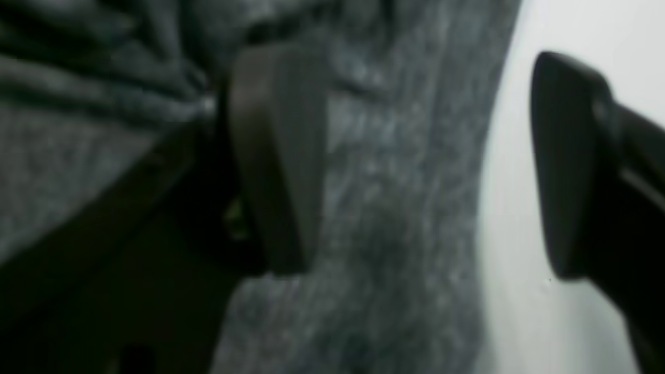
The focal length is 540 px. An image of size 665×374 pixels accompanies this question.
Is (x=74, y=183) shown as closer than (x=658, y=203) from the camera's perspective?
No

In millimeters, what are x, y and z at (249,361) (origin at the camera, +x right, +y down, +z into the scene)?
(-21, 45, 152)

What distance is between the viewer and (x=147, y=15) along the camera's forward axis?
0.431 ft

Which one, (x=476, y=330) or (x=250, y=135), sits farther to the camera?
(x=476, y=330)

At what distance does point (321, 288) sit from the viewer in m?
0.152

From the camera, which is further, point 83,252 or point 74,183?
point 74,183

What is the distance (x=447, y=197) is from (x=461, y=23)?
0.049 m

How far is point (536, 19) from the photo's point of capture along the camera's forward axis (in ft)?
0.514

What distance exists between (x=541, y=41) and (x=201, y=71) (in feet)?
0.327

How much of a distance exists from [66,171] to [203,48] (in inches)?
1.68

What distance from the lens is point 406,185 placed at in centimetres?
15.1

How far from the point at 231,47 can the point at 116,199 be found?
66 mm

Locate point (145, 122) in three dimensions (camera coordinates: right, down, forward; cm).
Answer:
(-4.4, -1.6, 13.8)

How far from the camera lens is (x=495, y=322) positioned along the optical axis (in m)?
0.156

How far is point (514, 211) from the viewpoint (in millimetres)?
156

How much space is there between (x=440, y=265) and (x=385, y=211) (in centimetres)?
2.2

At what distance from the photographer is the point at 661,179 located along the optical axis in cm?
6.8

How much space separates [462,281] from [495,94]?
5.4 centimetres

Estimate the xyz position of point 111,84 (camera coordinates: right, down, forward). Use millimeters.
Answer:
(-51, -25, 136)

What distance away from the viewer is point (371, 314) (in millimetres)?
151

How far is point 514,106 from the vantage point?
0.151m
